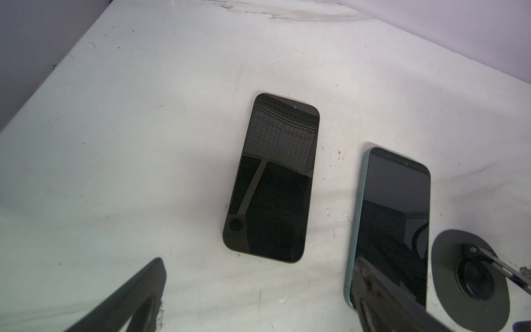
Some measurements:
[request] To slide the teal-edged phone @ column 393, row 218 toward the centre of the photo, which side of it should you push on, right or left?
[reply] Right
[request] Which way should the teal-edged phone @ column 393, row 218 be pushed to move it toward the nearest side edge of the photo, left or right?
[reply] Right
